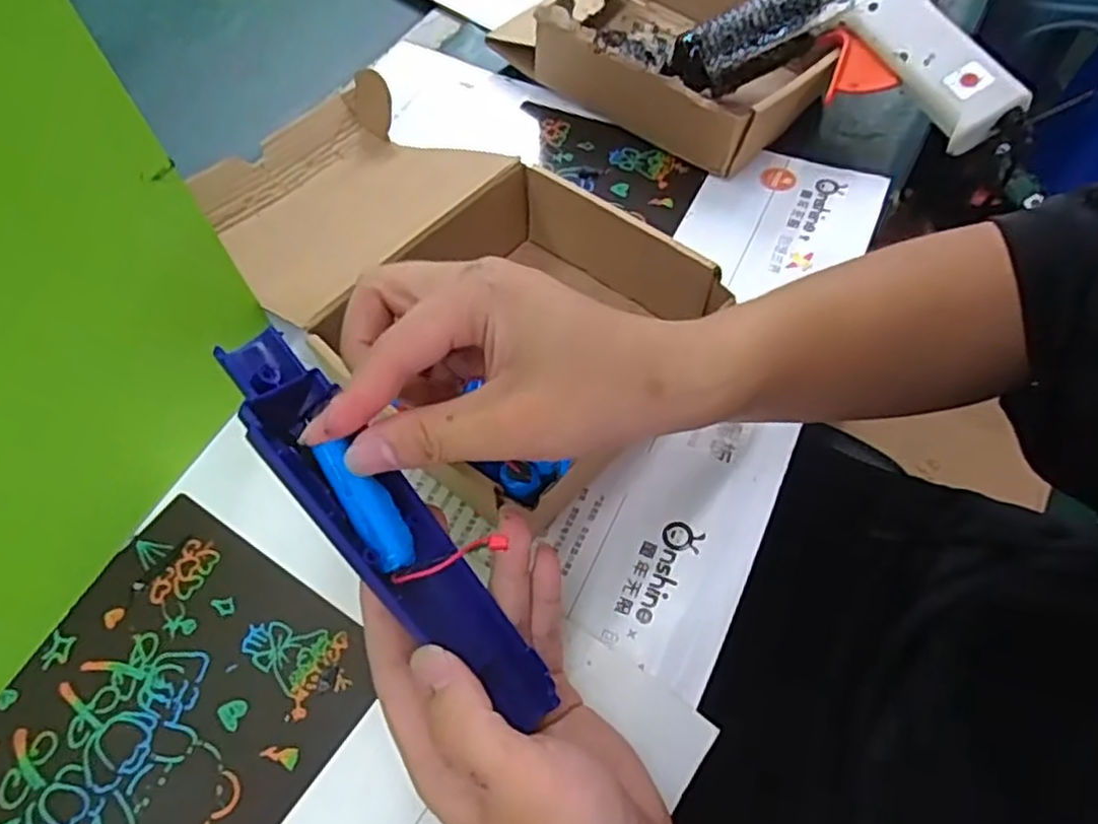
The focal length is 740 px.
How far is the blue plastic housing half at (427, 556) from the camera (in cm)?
25.7
